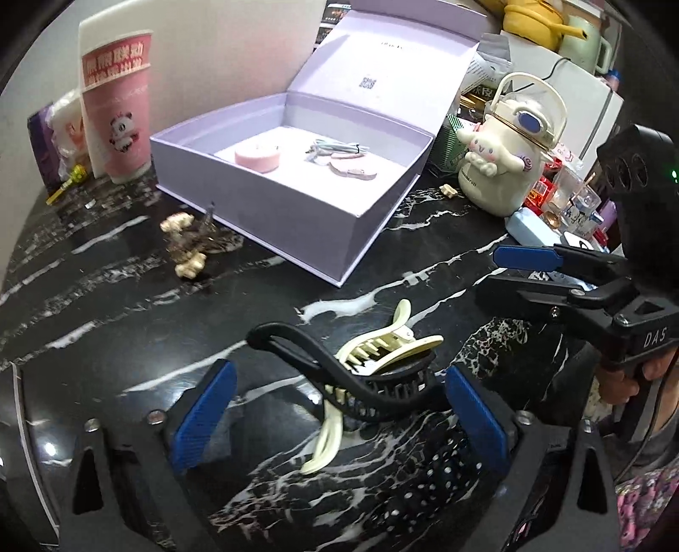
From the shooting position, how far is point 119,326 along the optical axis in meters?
0.126

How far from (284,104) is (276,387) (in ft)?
1.225

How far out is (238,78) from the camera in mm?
246

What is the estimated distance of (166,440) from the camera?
0.182 feet

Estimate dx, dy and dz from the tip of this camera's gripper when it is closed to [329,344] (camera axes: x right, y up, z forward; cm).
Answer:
(-0.5, 0.1, 2.0)

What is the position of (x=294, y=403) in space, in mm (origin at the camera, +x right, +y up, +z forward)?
(-23, -61, 126)

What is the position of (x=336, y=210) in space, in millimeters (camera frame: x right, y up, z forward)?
(-1, 41, 136)

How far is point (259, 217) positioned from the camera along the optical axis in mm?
169

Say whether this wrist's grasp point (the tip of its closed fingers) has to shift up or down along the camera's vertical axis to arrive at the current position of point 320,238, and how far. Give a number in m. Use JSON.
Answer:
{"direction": "up", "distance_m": 0.065}

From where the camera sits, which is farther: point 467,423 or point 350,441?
point 350,441

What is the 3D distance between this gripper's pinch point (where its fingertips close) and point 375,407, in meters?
0.034

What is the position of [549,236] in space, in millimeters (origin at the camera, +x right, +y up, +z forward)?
(272, 66, 249)

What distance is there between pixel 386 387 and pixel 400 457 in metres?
0.042

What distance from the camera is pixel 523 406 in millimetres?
141

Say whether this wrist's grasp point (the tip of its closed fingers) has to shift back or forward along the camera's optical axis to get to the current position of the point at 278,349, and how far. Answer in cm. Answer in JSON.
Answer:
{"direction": "back", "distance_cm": 1.9}

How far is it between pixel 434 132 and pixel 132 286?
0.344 metres

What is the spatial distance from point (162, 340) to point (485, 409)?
0.168 metres

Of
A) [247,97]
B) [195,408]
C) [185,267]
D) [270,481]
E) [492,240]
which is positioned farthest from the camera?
[247,97]

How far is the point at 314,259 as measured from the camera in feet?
0.566

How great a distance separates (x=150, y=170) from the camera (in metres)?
0.232

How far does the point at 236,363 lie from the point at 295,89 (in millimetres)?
365

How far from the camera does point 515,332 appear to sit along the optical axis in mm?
182

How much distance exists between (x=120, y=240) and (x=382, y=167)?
29.7cm

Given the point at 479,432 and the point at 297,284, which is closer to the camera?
the point at 479,432

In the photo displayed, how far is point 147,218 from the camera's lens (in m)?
0.186

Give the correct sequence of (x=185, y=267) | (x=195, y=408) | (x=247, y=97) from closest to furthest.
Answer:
(x=195, y=408) → (x=185, y=267) → (x=247, y=97)

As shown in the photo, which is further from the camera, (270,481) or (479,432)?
(270,481)
